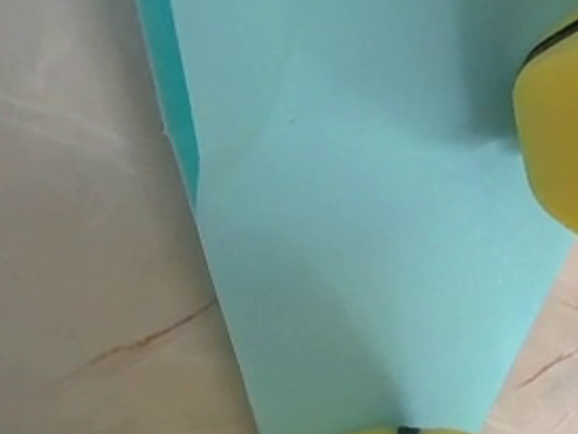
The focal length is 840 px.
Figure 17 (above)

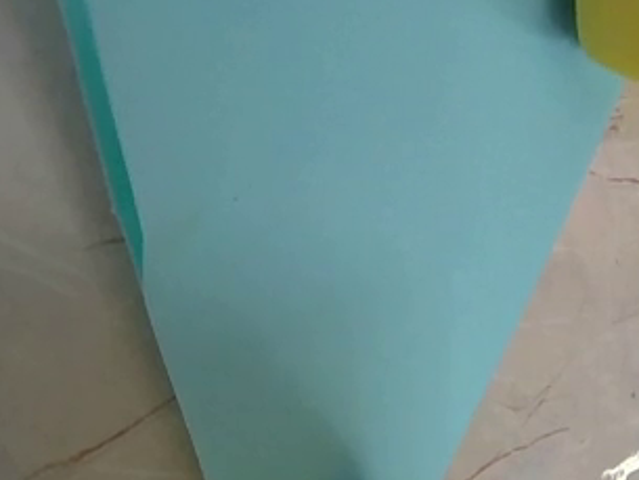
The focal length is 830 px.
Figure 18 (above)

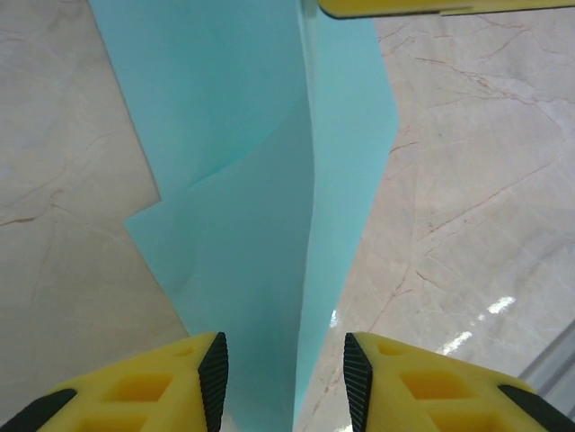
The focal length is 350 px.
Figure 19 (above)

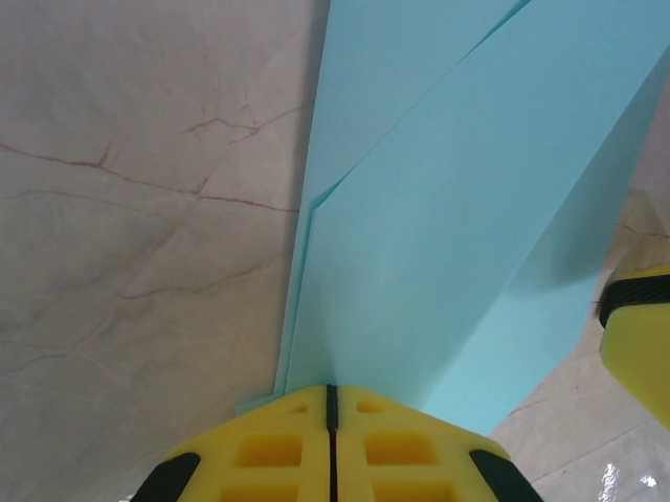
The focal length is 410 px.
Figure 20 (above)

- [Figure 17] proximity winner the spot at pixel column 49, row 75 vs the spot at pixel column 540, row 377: The spot at pixel column 49, row 75.
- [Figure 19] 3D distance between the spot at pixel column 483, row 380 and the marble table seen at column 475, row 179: 5 inches.
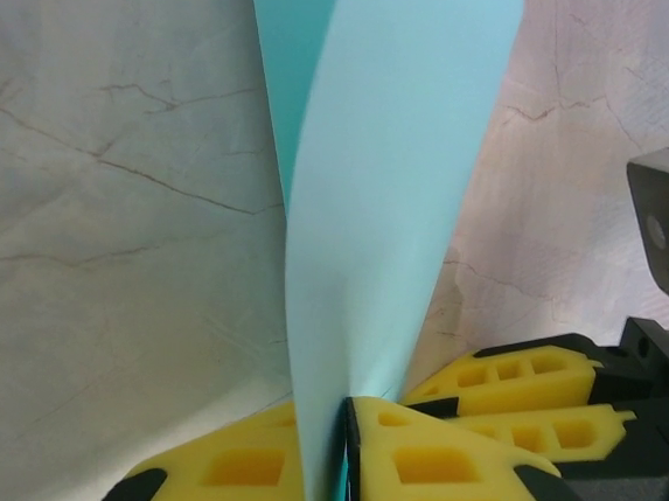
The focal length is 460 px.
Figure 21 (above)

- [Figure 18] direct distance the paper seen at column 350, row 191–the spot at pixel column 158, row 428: 1 inch.
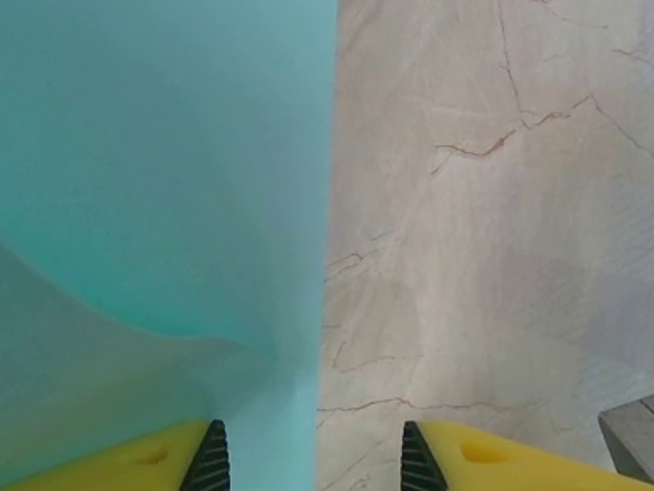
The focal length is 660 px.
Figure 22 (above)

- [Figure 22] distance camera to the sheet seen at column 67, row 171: 3 inches.
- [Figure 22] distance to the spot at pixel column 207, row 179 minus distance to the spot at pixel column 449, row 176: -2 inches.
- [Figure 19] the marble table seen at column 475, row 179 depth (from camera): 6 inches.
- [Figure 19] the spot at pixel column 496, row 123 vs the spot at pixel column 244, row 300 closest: The spot at pixel column 244, row 300.
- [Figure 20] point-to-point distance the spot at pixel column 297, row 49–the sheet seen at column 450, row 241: 2 inches.
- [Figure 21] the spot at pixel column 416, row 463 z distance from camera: 3 inches.
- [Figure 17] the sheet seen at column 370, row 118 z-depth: 3 inches.
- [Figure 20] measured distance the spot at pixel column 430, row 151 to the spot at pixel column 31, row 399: 3 inches.
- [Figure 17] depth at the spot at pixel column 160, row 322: 3 inches.
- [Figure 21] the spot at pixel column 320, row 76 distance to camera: 3 inches.
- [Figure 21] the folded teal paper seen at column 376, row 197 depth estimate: 4 inches.
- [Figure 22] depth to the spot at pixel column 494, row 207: 6 inches.
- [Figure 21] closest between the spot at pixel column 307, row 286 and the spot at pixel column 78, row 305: The spot at pixel column 78, row 305.
